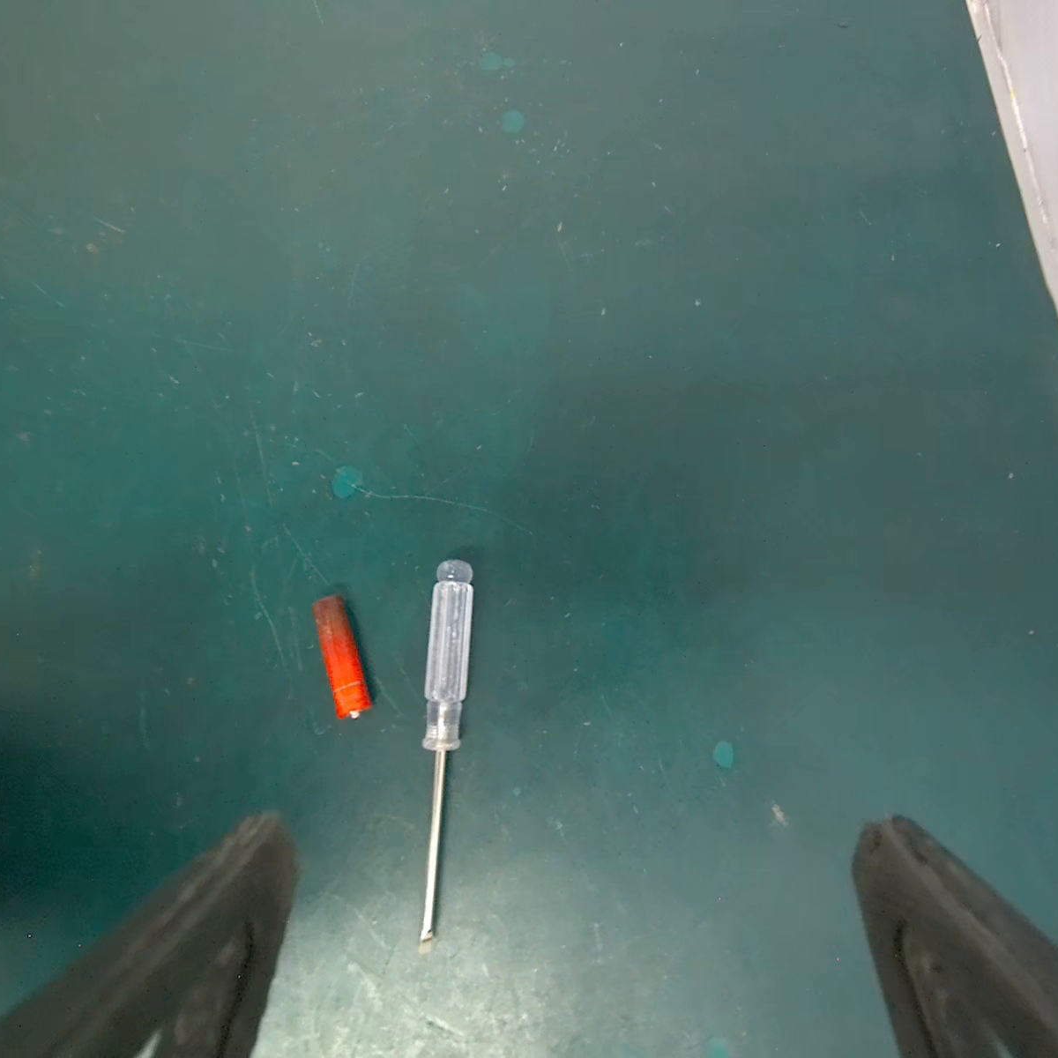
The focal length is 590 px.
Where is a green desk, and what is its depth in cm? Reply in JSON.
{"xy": [615, 320], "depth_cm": 33.4}
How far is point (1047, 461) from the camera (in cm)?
32.2
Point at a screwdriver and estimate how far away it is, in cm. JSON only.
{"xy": [449, 659], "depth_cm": 27.0}
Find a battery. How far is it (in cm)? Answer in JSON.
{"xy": [343, 659], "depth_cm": 27.0}
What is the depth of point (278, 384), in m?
0.312
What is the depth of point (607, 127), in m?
0.371
